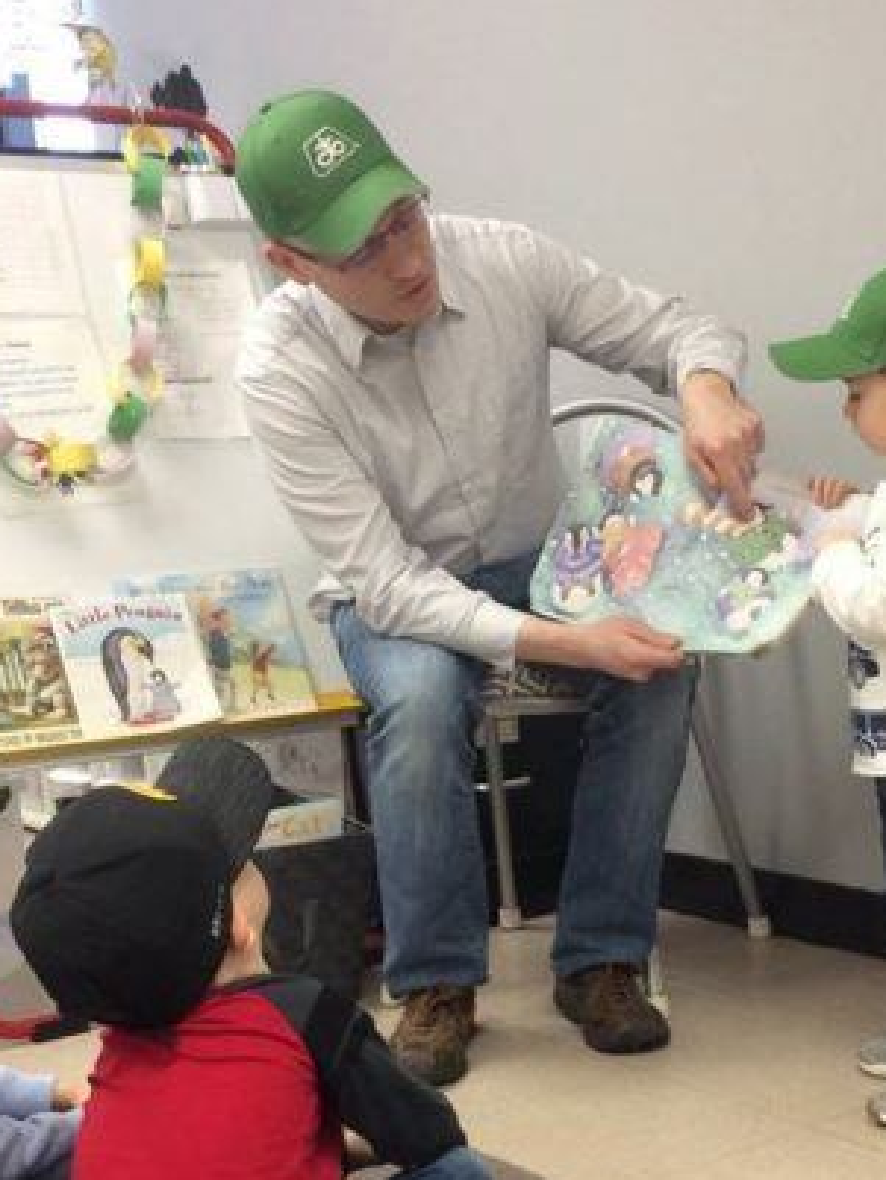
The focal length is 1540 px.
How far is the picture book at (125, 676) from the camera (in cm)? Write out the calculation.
Edges: (115, 598), (150, 733)
Physical size ≈ 19.7 cm
Apparent size = √((150 - 115)² + (733 - 598)²) = 139 px
Depth = focal length × physical size / apparent size = 1540 × 19.7 / 139 = 218.3 cm
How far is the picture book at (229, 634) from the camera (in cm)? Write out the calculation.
Edges: (118, 583), (316, 707)
Physical size ≈ 34.3 cm
Apparent size = √((316 - 118)² + (707 - 583)²) = 234 px
Depth = focal length × physical size / apparent size = 1540 × 34.3 / 234 = 225.7 cm
